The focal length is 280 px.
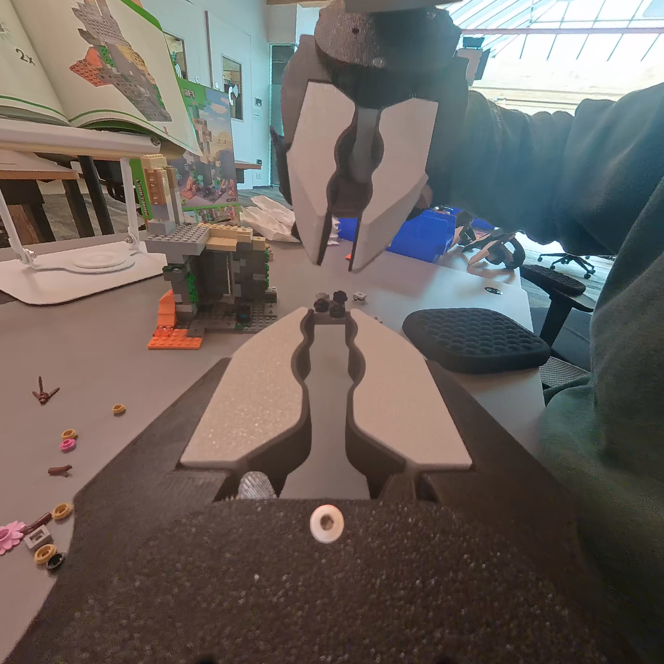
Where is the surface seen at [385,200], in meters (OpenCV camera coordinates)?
(0.024, -0.059, 0.125)

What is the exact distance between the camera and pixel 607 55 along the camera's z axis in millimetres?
4078

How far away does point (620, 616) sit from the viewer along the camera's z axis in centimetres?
12.8

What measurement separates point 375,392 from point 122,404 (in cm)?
22.6

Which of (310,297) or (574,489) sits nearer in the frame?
(574,489)

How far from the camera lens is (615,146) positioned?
0.24m

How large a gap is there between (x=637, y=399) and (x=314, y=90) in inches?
10.27

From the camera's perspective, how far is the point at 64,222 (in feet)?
8.47

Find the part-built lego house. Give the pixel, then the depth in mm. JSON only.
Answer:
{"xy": [215, 280], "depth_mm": 368}

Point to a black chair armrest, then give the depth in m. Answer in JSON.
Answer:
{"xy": [474, 338], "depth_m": 0.351}

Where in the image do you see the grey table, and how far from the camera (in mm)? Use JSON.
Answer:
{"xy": [90, 359], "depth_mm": 259}

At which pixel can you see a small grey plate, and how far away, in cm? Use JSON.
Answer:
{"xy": [330, 320], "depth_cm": 13.9}

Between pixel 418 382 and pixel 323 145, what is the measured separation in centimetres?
11.8

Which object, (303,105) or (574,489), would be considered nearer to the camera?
(303,105)

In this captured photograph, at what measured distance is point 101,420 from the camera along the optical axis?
0.21 meters

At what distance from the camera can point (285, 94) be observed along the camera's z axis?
0.457ft

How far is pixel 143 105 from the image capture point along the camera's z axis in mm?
365

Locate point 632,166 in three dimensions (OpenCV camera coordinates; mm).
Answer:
(247, -136, 229)

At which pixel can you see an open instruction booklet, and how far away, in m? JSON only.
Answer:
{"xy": [90, 72], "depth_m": 0.318}

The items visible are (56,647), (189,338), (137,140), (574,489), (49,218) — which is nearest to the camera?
(56,647)

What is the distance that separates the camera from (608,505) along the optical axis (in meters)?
0.16
